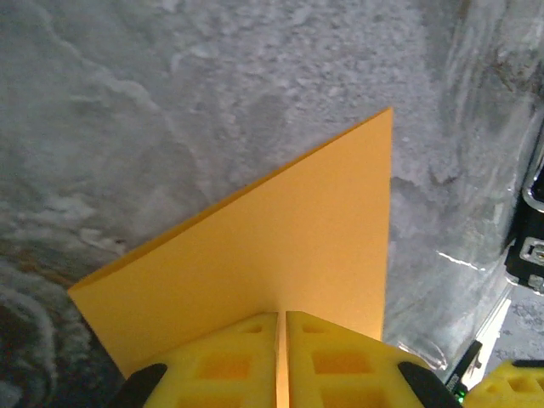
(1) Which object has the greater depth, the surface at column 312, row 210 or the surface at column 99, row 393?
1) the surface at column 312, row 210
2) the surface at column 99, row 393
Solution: 1) the surface at column 312, row 210
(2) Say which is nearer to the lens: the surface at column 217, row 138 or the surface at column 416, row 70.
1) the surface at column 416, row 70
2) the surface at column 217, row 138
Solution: 2) the surface at column 217, row 138
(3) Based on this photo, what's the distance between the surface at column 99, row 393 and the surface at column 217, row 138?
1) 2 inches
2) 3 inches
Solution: 1) 2 inches
